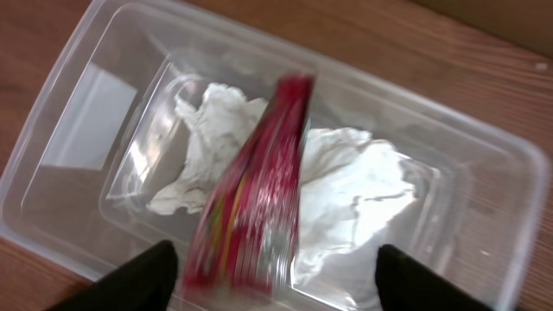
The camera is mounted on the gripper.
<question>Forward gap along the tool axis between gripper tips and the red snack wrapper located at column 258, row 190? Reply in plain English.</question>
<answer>The gripper's remaining advance to be level with the red snack wrapper located at column 258, row 190 is 6.9 centimetres.</answer>
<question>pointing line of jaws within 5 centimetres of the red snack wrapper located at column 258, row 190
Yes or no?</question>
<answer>Yes</answer>
